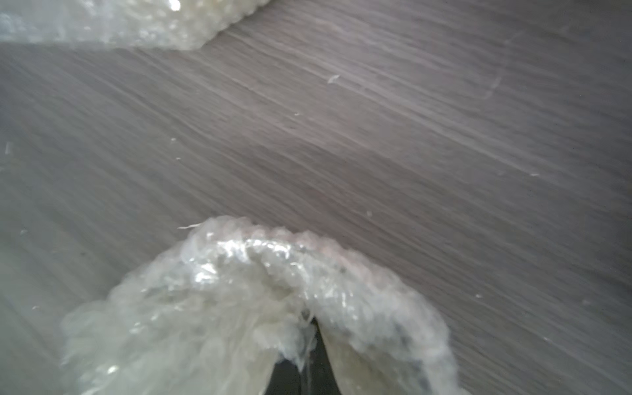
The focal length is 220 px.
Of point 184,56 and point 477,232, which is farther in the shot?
point 184,56

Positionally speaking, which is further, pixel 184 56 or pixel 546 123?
pixel 184 56

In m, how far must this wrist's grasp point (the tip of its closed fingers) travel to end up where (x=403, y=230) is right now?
0.07

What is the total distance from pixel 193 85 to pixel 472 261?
0.19 meters

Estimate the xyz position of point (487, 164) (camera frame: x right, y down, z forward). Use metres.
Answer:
(0.090, -0.016, 0.110)

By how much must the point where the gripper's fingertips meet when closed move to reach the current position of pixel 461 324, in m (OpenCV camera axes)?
(0.078, 0.009, 0.017)

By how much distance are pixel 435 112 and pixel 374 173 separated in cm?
4.3

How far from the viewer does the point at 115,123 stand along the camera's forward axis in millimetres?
160

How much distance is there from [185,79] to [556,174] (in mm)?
212

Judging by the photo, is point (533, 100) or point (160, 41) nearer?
point (533, 100)

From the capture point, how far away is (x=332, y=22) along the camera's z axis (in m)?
0.13

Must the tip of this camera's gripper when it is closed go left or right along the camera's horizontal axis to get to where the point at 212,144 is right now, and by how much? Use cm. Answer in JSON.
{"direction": "left", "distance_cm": 6.2}

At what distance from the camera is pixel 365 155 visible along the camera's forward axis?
12.2 centimetres

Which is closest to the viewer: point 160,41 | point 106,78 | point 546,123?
point 546,123

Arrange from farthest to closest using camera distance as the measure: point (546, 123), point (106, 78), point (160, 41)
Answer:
point (106, 78) → point (160, 41) → point (546, 123)

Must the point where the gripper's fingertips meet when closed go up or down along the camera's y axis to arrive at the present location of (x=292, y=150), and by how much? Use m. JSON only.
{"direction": "up", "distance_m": 0.077}

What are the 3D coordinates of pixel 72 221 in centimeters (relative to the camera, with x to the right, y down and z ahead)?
(-18.0, 1.6, 16.9)

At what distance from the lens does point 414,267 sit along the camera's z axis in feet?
0.38

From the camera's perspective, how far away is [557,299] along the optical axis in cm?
10.4

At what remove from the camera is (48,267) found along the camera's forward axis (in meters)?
0.17

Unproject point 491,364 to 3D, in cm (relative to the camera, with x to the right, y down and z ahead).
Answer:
(9.1, 7.6, 10.9)

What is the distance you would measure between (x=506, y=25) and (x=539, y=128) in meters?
0.05

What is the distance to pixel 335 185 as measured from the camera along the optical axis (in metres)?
0.12

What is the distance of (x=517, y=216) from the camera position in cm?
10.7

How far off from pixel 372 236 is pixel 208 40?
15.1 cm

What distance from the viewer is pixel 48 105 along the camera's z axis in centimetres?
17.4

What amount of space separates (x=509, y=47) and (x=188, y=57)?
7.17 inches
